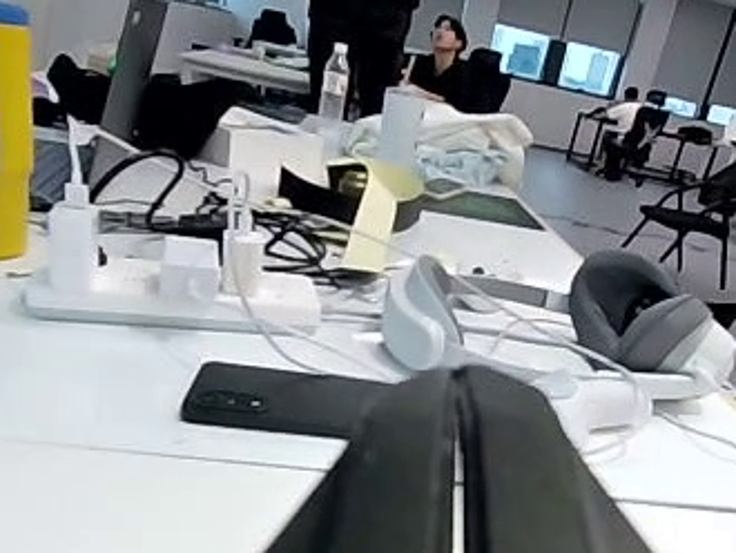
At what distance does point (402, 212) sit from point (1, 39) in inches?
22.20

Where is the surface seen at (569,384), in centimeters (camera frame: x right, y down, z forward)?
(14.6, 7.8, 47.4)

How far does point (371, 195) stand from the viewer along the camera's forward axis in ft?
3.213

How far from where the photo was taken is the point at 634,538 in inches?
2.43

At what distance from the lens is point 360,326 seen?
64.0 centimetres

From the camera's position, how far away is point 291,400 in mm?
469

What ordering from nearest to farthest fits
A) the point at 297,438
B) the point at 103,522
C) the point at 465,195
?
the point at 103,522, the point at 297,438, the point at 465,195

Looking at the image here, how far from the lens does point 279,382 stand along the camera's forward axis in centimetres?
49.2

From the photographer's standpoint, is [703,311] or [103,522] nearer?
[103,522]

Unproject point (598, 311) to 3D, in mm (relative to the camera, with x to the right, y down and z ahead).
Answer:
(230, 34, 657)

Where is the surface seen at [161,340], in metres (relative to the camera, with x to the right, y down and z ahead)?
(-0.162, 0.052, 0.554)

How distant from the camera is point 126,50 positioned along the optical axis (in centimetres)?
80.5

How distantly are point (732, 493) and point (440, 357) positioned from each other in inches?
9.43

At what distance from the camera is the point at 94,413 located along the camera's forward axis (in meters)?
0.433

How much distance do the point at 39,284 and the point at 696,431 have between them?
0.548m

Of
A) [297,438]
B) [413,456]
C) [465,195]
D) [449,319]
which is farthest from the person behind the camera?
[465,195]

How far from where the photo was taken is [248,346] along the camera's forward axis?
22.17 inches

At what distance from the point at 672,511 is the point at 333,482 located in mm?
415

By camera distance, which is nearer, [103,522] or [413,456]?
[413,456]

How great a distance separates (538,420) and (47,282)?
0.569 m

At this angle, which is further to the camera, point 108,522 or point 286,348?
point 286,348

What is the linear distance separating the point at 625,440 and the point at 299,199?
2.195 feet

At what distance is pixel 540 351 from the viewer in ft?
1.988
